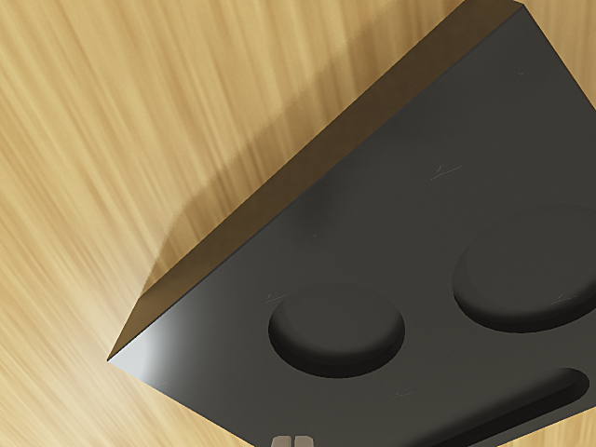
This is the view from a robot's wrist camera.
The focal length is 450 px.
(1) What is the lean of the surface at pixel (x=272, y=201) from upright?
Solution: About 0°
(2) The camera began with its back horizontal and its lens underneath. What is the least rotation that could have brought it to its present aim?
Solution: About 33°
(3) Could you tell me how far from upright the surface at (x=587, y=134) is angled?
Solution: About 90°
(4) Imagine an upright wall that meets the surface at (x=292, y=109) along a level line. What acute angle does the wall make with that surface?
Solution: About 90°
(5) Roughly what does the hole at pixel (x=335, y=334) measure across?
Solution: About 45 millimeters
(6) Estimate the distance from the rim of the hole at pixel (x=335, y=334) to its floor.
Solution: About 6 millimeters
